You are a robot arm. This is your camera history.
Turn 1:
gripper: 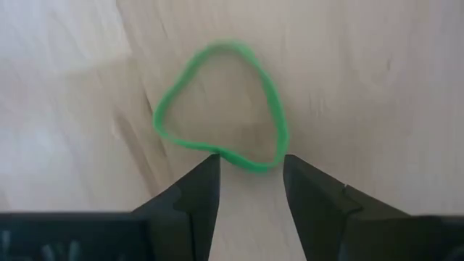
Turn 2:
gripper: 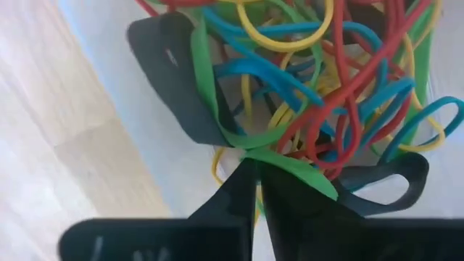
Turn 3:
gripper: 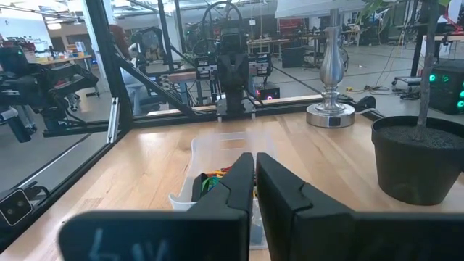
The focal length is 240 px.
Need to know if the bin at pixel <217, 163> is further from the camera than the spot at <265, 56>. no
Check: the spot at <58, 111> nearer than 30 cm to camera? no
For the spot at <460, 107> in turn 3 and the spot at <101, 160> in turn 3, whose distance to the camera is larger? spot at <460, 107> in turn 3
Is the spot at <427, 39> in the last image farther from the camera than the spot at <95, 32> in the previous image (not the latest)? yes
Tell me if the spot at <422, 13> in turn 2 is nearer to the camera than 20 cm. yes
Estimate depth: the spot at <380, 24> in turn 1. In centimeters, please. 9.7
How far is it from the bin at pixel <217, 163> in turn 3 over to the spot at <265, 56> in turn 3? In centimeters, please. 29.6
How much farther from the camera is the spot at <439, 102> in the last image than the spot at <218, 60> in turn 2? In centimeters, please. 272.0
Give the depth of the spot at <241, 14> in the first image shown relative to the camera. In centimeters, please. 9.9
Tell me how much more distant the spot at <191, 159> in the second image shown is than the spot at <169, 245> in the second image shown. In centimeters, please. 9.6
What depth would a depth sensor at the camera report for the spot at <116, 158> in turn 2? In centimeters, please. 13.1
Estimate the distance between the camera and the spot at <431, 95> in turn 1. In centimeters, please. 10.2
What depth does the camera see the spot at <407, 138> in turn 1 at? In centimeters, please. 10.6
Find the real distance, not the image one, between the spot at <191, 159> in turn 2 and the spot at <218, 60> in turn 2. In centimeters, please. 6.0
